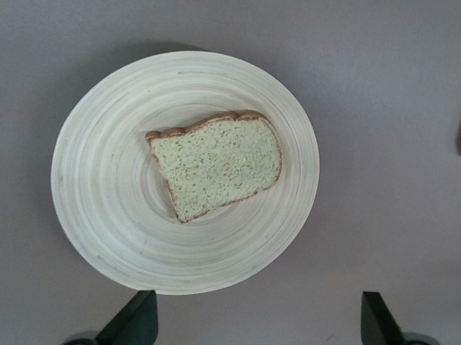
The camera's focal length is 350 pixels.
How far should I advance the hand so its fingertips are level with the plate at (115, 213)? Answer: about 23.4 cm
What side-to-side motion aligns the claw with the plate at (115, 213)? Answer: left by 18.0 cm
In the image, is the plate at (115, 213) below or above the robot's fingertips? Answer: above
